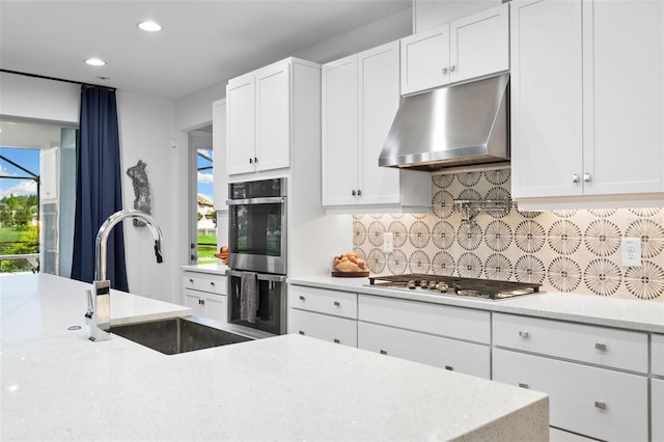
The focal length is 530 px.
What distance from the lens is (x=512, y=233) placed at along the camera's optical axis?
10.3ft

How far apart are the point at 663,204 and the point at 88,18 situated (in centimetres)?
371

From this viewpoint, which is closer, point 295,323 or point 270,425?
point 270,425

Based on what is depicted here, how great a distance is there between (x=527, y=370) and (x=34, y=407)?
6.69 ft

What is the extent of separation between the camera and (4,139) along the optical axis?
5039 mm

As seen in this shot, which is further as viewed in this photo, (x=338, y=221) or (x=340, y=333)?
(x=338, y=221)

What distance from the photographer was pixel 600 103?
246 cm

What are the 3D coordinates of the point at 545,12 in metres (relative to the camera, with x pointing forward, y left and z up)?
(2.63, -1.05, 1.02)

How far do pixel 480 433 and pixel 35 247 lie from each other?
529 cm

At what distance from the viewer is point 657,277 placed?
8.43 feet

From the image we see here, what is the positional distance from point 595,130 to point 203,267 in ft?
11.5

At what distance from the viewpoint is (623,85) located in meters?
2.38

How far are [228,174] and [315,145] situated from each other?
2.94ft

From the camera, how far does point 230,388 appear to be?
114cm

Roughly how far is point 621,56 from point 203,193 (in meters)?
4.81

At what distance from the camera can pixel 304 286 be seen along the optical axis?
11.9ft

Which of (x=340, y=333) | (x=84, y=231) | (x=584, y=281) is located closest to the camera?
(x=584, y=281)

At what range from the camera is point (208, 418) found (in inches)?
38.3

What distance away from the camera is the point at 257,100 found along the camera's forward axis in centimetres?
404

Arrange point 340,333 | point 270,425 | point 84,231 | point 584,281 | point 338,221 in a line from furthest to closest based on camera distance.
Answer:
point 84,231 > point 338,221 > point 340,333 > point 584,281 > point 270,425

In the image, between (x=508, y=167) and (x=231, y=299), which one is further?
(x=231, y=299)

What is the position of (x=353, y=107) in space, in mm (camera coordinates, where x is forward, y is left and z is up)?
(3613, -144, 767)

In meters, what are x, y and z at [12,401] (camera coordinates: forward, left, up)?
(1.10, 0.65, -0.37)
